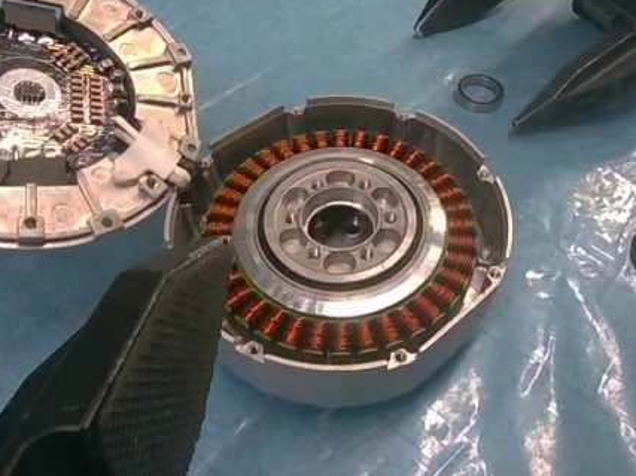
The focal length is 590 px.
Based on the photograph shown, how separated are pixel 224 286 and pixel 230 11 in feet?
0.703

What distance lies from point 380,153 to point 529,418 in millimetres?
87

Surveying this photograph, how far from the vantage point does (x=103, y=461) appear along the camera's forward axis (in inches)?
2.53

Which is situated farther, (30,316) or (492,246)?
(30,316)

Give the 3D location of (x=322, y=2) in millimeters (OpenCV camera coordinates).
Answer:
(2, -116, 280)

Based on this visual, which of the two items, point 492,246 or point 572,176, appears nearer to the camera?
point 492,246

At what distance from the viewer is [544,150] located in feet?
0.715

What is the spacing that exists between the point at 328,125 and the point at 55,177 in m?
0.081

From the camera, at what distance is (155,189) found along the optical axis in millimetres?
161

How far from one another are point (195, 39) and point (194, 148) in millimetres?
115

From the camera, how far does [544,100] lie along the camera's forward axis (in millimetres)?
214

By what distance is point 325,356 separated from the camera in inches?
5.67

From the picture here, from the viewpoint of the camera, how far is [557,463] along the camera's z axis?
0.502ft

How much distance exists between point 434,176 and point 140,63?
93 millimetres

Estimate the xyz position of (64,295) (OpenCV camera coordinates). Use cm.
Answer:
(-7.7, 1.7, 18.6)

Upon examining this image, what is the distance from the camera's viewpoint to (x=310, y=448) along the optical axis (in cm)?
15.8

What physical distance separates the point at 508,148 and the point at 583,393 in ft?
0.319

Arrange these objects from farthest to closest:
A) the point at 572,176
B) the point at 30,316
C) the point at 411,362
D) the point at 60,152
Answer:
the point at 572,176, the point at 30,316, the point at 60,152, the point at 411,362

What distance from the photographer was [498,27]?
0.871ft

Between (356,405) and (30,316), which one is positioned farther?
(30,316)

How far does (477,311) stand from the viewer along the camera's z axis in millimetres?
145

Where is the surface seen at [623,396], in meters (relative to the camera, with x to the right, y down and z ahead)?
(0.087, 0.045, 0.162)

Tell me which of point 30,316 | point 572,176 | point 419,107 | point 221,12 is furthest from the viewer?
point 221,12
